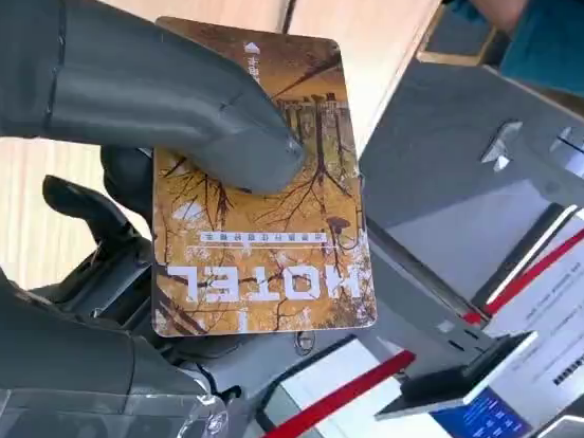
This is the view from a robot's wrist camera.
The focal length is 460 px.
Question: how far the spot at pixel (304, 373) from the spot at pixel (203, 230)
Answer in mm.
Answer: 3657 millimeters

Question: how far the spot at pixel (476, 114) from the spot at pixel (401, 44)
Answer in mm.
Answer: 2460 millimeters

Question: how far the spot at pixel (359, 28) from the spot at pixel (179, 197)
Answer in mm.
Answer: 394 millimeters

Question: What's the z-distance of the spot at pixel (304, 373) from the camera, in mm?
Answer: 3554 millimeters

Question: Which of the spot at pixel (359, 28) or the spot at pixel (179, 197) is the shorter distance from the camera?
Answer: the spot at pixel (179, 197)

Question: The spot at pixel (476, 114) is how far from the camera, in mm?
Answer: 2731 millimeters

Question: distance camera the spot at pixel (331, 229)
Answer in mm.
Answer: 117 millimeters

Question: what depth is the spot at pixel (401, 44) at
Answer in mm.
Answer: 507 millimeters

